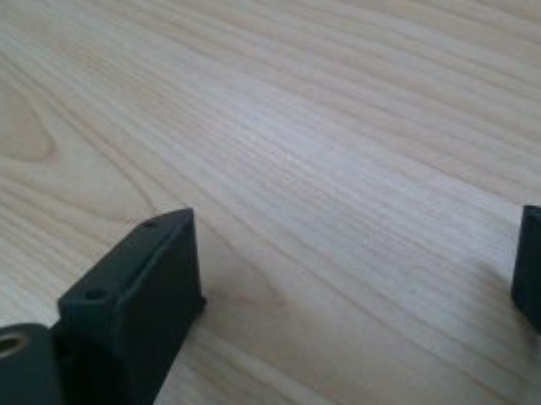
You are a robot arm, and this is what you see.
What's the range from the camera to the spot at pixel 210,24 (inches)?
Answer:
6.1 inches.
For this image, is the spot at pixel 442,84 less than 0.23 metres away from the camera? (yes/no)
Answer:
Yes.
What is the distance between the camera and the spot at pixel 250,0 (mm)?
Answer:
160 millimetres.
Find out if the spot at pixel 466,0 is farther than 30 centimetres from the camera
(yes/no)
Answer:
No.
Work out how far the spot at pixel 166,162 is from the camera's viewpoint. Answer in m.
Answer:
0.127 metres.
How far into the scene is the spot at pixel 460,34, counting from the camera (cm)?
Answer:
14.3 centimetres.
